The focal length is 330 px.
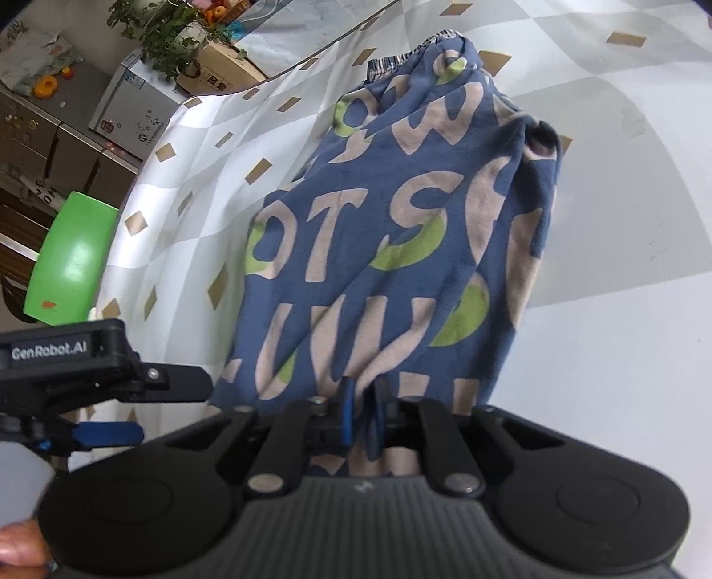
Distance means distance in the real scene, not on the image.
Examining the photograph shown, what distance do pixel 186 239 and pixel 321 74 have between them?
391 mm

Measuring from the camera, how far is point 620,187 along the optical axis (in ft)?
0.403

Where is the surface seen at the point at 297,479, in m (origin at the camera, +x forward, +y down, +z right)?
(0.057, 0.033, -0.013)

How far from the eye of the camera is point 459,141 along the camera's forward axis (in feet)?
0.612

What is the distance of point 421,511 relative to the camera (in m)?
0.048

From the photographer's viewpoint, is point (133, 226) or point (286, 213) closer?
point (286, 213)

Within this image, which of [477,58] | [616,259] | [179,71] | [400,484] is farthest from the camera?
[179,71]

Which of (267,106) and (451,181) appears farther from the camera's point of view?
(267,106)

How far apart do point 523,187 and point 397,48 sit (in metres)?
0.366

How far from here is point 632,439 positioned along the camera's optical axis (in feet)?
0.303

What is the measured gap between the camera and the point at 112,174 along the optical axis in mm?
1421

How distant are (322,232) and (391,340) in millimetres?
108

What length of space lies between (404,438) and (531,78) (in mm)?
303

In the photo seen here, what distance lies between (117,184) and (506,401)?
221.8cm

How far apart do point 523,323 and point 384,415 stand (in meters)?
0.081

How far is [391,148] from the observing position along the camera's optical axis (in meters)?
0.219

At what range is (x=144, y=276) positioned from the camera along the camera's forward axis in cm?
49.3

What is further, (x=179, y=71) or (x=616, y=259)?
(x=179, y=71)

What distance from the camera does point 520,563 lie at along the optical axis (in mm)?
34

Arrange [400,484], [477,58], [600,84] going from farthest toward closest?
1. [477,58]
2. [600,84]
3. [400,484]

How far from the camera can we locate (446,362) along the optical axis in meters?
0.153

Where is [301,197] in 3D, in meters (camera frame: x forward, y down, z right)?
(0.259, -0.090, -0.051)

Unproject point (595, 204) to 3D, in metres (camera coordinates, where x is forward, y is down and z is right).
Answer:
(0.130, -0.052, 0.116)
